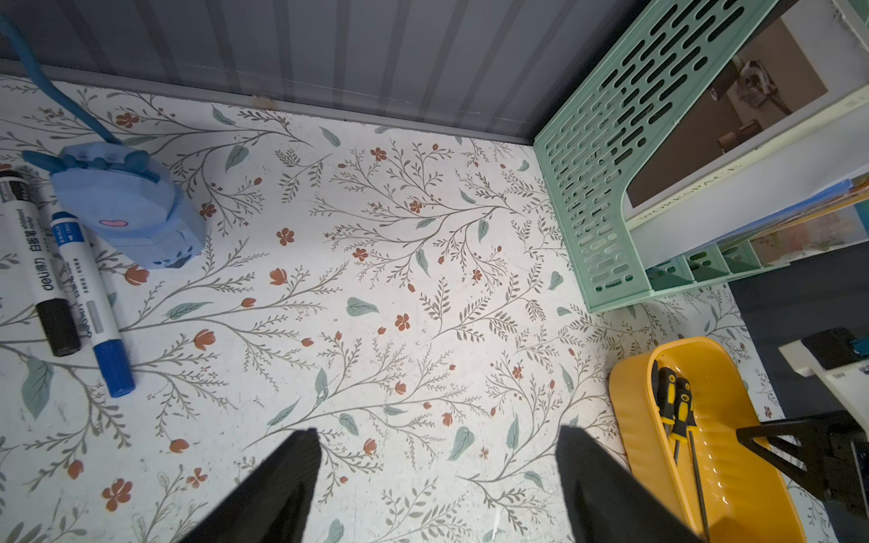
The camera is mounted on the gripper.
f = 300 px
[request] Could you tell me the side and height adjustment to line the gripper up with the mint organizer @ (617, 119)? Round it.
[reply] 21 cm to the right / 8 cm up
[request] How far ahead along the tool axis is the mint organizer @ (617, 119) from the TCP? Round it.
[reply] 31 cm
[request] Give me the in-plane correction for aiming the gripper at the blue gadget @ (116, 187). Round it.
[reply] 19 cm to the left / 5 cm up
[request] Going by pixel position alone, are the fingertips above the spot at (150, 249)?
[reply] no
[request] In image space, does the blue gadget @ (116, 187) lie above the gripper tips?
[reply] yes
